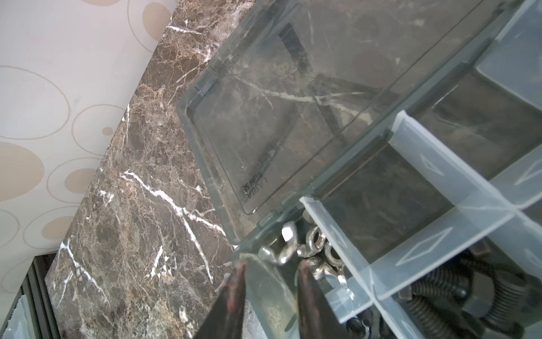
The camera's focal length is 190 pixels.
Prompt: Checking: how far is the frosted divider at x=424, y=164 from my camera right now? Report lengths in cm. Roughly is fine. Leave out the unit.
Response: 12

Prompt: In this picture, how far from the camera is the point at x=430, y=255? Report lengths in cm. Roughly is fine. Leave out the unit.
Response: 10

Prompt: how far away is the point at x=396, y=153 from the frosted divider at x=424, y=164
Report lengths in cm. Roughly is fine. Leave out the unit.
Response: 3

